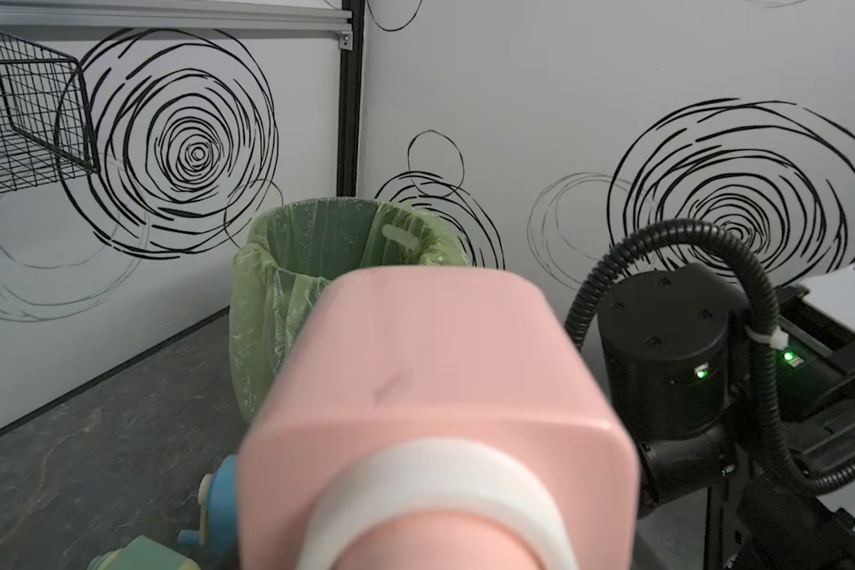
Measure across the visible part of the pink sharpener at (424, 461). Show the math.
Actual size ≈ 5.4 cm
Endpoints: (239, 461), (636, 461)
Size in pixels = 636 − 239 = 397 px
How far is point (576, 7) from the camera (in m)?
0.66
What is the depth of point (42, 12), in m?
0.45
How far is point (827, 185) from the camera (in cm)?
57.5
